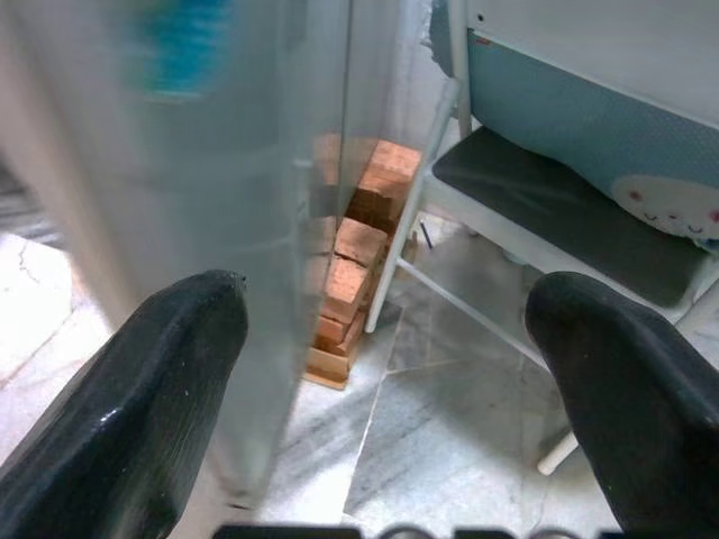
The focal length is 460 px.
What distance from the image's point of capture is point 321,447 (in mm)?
765

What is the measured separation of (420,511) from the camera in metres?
0.718

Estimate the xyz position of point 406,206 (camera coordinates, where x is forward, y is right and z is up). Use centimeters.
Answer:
(74.0, 6.8, 10.3)

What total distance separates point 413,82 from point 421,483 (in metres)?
0.773

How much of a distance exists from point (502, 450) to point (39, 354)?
84.3 cm

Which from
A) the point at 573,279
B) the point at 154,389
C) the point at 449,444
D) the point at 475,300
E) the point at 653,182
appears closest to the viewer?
the point at 154,389

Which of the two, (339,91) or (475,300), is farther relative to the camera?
(475,300)

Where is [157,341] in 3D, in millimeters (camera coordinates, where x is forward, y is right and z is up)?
(67, -30, -11)

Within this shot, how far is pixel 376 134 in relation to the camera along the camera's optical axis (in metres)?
0.958

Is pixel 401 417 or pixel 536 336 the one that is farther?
pixel 401 417

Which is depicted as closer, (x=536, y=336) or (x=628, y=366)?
(x=628, y=366)

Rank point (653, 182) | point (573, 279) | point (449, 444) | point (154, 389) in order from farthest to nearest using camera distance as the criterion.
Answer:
point (449, 444), point (653, 182), point (573, 279), point (154, 389)

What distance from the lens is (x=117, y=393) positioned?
5.9 cm

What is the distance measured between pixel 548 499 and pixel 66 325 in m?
0.917

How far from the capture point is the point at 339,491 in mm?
725

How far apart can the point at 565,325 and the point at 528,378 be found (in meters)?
0.862

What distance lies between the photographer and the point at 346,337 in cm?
82.4

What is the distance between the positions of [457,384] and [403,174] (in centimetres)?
43.6

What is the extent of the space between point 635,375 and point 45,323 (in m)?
1.032

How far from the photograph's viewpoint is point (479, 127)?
2.362 ft

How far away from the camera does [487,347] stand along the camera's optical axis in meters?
0.915

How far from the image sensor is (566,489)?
0.760m

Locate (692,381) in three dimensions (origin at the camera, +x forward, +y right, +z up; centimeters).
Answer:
(6.3, 4.5, -1.5)
